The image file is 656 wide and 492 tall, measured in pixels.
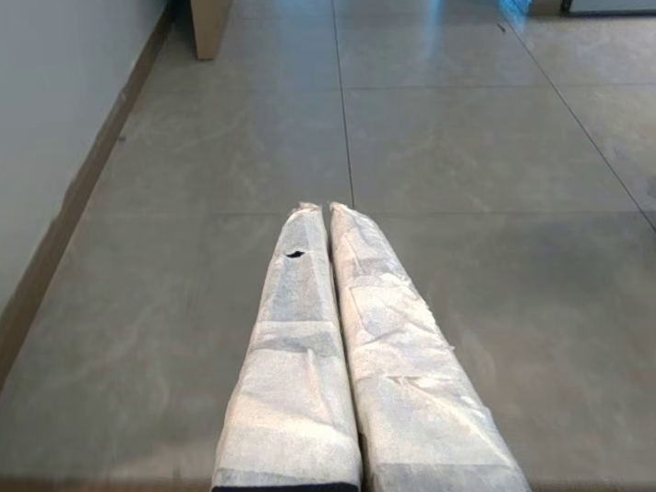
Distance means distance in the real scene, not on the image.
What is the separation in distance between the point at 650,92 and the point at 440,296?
1084 millimetres

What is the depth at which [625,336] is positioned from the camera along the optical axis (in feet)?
3.461

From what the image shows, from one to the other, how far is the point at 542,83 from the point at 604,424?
3.847 ft

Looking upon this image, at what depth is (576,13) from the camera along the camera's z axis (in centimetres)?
223.0

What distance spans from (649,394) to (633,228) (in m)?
0.435

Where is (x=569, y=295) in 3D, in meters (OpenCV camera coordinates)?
(0.432, 0.091, 1.127)

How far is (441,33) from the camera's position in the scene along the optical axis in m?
2.108

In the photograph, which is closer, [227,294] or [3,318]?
[3,318]

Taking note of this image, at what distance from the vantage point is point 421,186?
139.4cm

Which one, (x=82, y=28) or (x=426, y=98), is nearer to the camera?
(x=82, y=28)

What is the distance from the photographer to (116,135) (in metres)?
1.538

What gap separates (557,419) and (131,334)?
0.696 m

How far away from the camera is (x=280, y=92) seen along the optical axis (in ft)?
5.747

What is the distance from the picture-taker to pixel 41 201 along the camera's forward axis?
1.091 m

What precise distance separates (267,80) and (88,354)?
1102 mm

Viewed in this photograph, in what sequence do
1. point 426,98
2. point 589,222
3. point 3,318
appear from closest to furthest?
point 3,318
point 589,222
point 426,98

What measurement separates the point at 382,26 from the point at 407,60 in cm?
30.7

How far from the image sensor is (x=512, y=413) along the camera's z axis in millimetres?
928

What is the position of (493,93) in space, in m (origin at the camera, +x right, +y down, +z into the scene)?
(0.461, -0.430, 1.757)

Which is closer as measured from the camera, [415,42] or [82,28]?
[82,28]

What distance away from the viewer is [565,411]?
935 millimetres

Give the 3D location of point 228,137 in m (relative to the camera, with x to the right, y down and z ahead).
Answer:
(-0.263, -0.283, 1.557)

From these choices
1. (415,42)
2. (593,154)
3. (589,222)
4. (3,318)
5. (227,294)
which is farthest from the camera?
(415,42)
